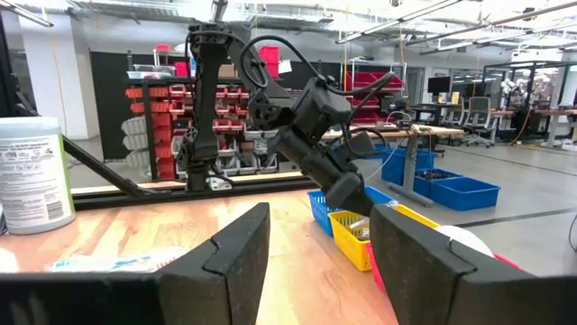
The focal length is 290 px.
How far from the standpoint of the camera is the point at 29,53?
4083mm

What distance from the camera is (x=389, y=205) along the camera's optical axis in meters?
0.545

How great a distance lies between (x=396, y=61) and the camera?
530.7 centimetres

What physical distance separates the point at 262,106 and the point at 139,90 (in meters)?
2.403

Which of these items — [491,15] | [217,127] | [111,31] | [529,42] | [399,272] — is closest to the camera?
[399,272]

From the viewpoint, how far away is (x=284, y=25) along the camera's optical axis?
489.7cm

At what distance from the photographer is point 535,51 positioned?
5.265m

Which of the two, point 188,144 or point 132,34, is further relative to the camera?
point 132,34

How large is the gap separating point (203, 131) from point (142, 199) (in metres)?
0.213

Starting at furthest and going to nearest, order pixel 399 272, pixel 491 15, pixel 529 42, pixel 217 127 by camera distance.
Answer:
pixel 529 42
pixel 491 15
pixel 217 127
pixel 399 272

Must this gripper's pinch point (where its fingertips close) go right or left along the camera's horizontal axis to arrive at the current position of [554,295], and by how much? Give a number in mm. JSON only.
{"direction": "right", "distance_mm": 25}

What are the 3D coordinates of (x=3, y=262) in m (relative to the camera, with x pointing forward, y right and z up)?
(0.447, -0.443, -0.151)

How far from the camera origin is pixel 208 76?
2.036 feet

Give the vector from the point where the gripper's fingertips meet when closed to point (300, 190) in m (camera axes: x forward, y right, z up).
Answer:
(0.685, 0.018, -0.052)

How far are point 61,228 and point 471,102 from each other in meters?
5.971

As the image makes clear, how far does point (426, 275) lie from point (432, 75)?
6.124 m

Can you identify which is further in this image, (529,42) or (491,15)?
(529,42)

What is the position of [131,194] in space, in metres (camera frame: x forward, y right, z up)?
(0.679, -0.372, -0.071)

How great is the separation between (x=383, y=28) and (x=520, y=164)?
3077mm

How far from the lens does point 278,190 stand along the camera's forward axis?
77.9 cm

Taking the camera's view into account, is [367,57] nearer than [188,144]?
No

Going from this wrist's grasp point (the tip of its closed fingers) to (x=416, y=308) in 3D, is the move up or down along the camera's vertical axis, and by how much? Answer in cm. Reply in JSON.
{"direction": "down", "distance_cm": 1.8}

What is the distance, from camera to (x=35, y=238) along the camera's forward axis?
517mm

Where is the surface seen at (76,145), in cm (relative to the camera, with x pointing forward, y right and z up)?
(61.9, -45.9, 3.9)

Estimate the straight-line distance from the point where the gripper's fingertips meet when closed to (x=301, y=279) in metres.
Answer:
0.336

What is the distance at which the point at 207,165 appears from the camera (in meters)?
0.723

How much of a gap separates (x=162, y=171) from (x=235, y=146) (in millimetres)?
775
